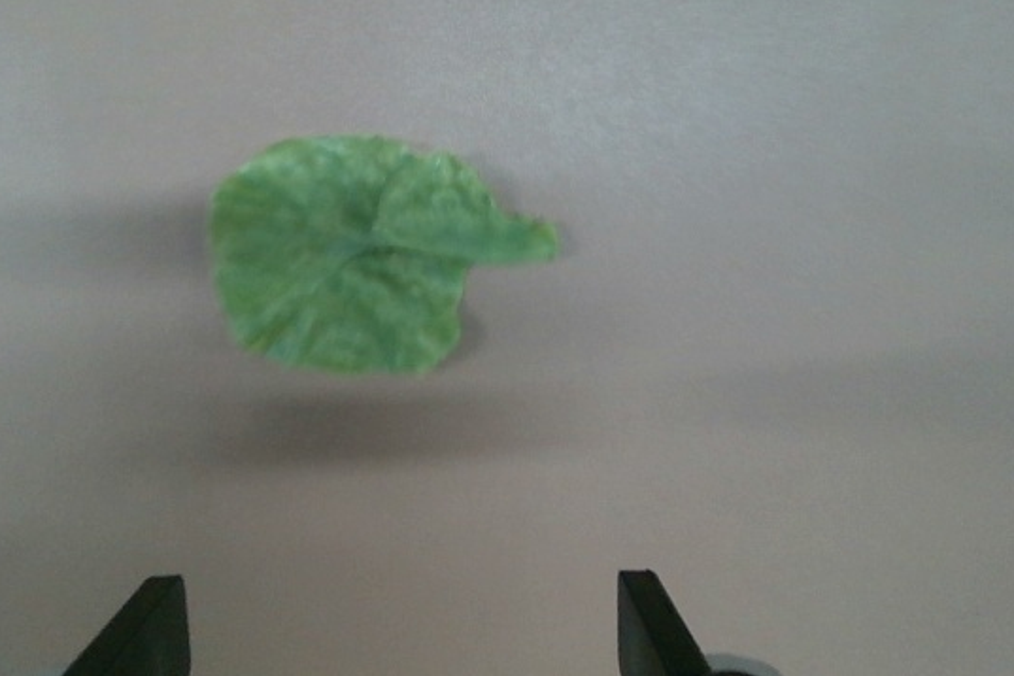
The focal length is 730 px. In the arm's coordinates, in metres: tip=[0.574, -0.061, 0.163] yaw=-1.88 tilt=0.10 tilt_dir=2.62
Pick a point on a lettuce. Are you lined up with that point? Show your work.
Lettuce: pixel (344, 265)
Spot straight below the gripper: (432, 368)
Offset right in the image: about -0.038 m
Offset up in the image: about 0.048 m
Image right, in the arm's axes = (cos(yaw), sin(yaw)) = (cos(-1.88), sin(-1.88)) = (-0.304, -0.953)
Image up, in the arm's axes = (-sin(yaw), cos(yaw)) = (0.953, -0.304)
Move = offset right * image right + offset up * image up = -0.038 * (-0.304, -0.953) + 0.048 * (0.953, -0.304) = (0.057, 0.022) m
Goal = tip + move = (0.574, -0.061) + (0.057, 0.022) = (0.631, -0.039) m
Distance to move = sqrt(0.057^2 + 0.022^2) = 0.061 m
Lined up (within 0.02 m)? 0.061 >= 0.02, so no
